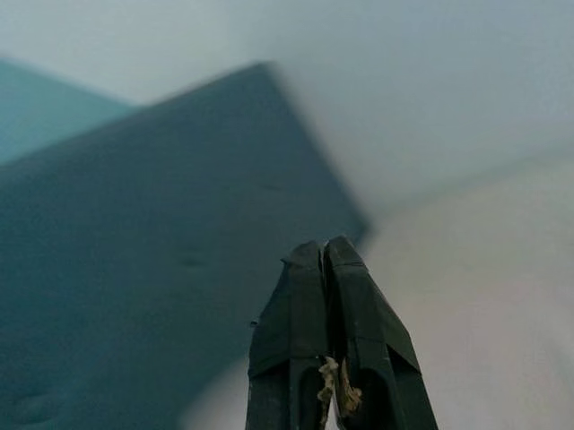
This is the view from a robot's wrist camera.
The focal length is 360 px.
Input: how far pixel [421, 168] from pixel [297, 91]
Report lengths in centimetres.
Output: ~31.9 cm.
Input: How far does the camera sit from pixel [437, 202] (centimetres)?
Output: ~80.0 cm.
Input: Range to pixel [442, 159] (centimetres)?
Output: ~76.3 cm.
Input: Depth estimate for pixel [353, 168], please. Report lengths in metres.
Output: ~0.828 m.
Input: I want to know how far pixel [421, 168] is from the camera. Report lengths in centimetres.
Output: ~79.0 cm.
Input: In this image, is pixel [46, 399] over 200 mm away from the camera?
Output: Yes.
